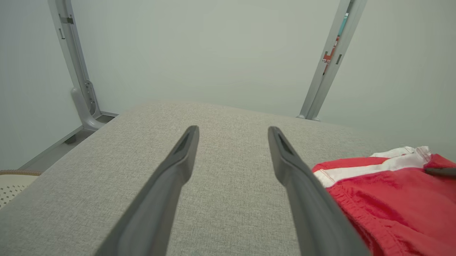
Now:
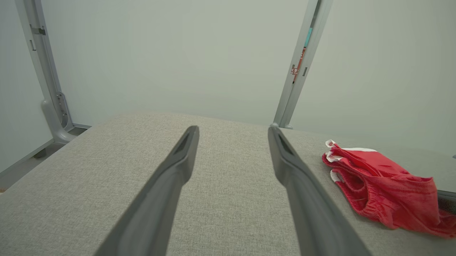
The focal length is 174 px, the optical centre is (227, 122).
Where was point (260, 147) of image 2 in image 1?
[295, 140]
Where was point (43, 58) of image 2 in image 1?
[71, 46]
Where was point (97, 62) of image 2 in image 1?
[122, 51]
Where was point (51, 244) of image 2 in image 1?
[83, 236]
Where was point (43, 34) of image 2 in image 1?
[71, 23]
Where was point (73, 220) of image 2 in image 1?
[104, 211]
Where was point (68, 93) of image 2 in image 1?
[96, 81]
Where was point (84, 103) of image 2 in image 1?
[110, 92]
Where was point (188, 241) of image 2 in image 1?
[225, 242]
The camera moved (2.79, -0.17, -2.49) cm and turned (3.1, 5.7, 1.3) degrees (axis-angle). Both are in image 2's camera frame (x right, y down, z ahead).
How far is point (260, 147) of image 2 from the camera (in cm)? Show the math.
Same point in image 1: (295, 140)
Lens distortion: small
Without the rotation = (295, 140) rotated by (-3.1, -5.7, -1.3) degrees = (277, 148)
Disparity in x = 277 - 260 = 17 px
Pixels from centre = 277 - 227 = 50 px
Depth = (focal length · move right - pixels from centre · move ahead) / disparity = (174 · 2.79 - 50 · (-2.49)) / 17 = (485.46 - (-124.5)) / 17 = 609.96 / 17 = 35.9 cm
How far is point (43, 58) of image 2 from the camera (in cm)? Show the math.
Same point in image 1: (71, 46)
Lens distortion: too large to triangulate
Estimated depth ≈ 67.8 cm
